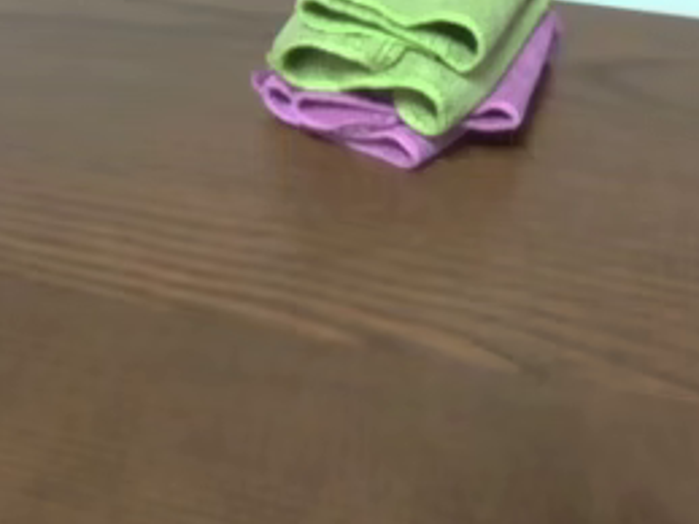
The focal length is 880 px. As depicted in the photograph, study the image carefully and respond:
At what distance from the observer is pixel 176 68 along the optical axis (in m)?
0.522

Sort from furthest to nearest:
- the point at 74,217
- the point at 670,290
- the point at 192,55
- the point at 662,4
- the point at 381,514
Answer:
1. the point at 662,4
2. the point at 192,55
3. the point at 74,217
4. the point at 670,290
5. the point at 381,514

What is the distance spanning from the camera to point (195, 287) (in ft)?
1.220

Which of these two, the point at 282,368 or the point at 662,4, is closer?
the point at 282,368

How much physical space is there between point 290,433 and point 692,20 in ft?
1.378

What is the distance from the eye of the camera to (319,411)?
31.6cm

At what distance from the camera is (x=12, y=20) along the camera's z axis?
57.8 cm

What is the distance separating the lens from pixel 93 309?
1.196 ft

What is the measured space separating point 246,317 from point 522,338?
109 millimetres

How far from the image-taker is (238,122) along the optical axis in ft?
1.555

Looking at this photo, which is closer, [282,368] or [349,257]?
[282,368]

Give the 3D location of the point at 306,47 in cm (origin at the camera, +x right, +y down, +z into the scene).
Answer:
(-1.9, -10.1, 42.1)

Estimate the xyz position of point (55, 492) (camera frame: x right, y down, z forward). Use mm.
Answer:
(-93, 74, 296)

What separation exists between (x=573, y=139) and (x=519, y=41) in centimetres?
5.8

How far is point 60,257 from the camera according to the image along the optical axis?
392 millimetres

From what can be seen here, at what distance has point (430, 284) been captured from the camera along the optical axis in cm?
36.6

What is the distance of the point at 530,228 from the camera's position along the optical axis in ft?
1.289

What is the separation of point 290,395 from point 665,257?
0.574 ft

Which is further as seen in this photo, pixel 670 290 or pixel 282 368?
pixel 670 290

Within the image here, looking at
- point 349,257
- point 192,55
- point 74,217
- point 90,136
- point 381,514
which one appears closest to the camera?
point 381,514

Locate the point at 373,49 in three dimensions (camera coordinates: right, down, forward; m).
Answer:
(0.013, -0.098, 0.412)

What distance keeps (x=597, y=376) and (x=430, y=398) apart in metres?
0.064

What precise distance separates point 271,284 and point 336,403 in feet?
0.237
